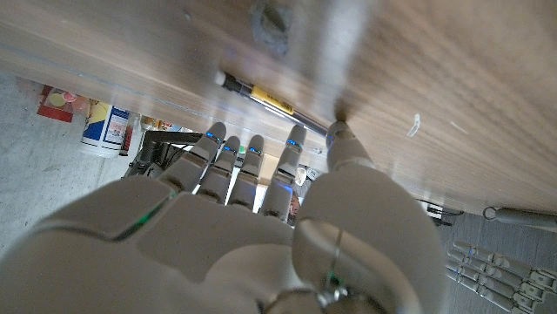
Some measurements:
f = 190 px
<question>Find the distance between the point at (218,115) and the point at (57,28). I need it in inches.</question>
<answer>5.5 inches.</answer>
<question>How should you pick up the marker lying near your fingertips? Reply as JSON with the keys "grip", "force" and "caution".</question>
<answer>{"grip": "pinch the barrel near its middle between thumb and fingers", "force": "light but firm", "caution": "it is round and may roll, so close on both sides evenly"}</answer>
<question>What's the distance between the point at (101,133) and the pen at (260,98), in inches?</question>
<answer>29.7 inches.</answer>
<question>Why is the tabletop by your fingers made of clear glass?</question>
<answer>It isn't; it has a wood-grain surface.</answer>
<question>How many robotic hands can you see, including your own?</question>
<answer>I can see two robotic hands.</answer>
